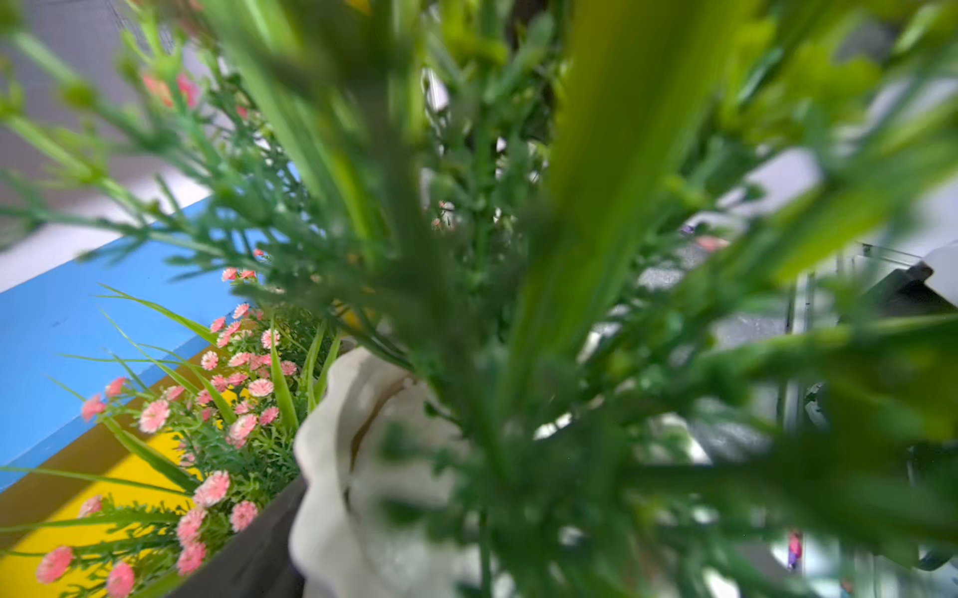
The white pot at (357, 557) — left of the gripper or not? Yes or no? Yes.
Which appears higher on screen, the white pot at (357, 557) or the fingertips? The fingertips.
